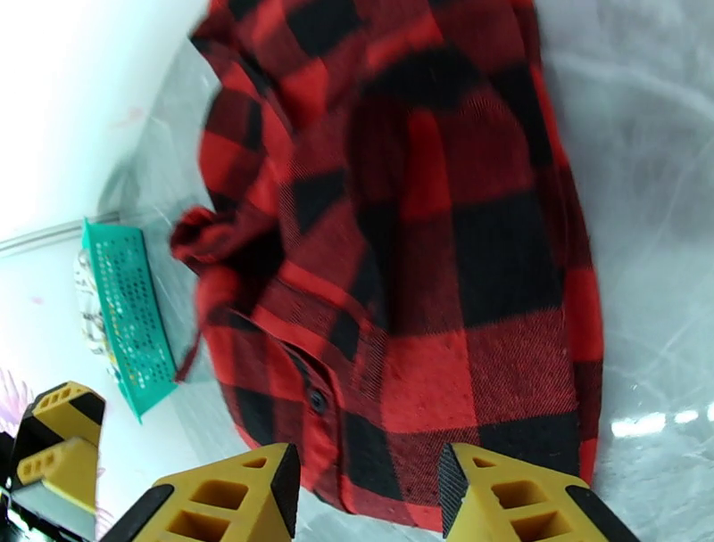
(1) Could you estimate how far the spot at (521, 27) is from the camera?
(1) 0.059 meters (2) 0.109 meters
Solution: 2
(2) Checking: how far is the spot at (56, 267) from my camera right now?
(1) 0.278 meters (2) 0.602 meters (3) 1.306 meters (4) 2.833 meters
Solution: 2
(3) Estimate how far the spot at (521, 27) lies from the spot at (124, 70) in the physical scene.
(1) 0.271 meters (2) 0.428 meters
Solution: 2
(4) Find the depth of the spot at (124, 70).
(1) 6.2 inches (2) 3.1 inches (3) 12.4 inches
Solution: 3
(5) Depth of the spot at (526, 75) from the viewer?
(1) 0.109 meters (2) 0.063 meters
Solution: 1
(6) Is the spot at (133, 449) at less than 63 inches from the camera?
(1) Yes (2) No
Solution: 1
